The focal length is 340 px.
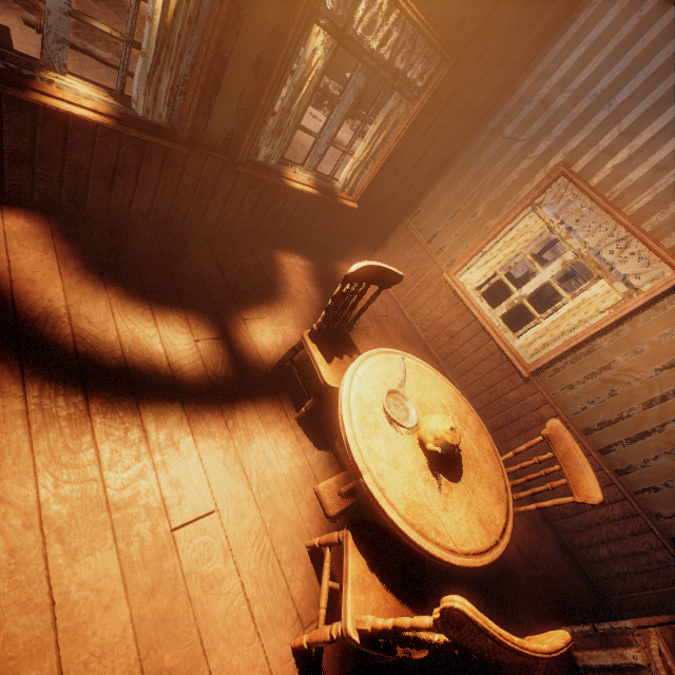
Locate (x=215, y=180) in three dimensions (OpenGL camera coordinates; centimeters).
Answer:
(-109, 140, -302)

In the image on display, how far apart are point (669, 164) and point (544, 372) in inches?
85.7

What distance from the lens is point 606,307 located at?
3363mm

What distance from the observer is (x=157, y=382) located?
2221 mm

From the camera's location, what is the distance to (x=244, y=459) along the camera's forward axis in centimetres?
223

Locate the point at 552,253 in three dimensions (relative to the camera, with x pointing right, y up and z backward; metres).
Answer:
(24.11, 9.42, -37.91)

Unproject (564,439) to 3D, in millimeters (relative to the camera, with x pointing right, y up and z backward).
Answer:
(1620, -726, -2406)

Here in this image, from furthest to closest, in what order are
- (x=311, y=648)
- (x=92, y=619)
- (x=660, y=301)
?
(x=660, y=301)
(x=311, y=648)
(x=92, y=619)

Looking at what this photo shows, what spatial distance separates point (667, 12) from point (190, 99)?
4135 millimetres

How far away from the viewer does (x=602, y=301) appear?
334 cm

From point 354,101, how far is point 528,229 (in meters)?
4.40

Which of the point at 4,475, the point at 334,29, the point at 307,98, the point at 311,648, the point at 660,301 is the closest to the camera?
the point at 4,475

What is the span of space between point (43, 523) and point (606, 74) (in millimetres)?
5461

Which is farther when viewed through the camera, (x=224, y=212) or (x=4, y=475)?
(x=224, y=212)

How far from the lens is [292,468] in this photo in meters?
2.39

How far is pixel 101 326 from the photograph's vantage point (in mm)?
2240

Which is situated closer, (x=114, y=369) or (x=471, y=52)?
(x=114, y=369)

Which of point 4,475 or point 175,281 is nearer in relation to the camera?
point 4,475

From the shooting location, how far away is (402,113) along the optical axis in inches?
132

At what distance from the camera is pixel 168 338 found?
2469 millimetres

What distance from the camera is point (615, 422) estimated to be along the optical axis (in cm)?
336

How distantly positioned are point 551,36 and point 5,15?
8379 millimetres

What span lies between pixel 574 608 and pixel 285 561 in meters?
3.01
